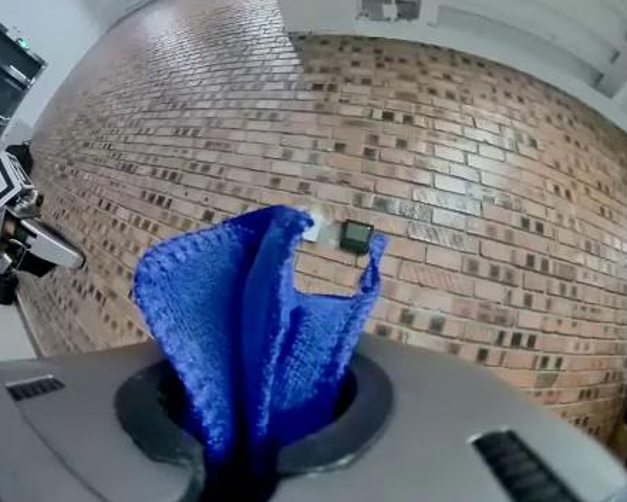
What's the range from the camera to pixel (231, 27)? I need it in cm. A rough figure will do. around 96 centimeters
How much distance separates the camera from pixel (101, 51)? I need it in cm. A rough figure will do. around 134 centimeters
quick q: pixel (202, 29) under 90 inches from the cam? yes
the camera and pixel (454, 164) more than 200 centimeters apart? no
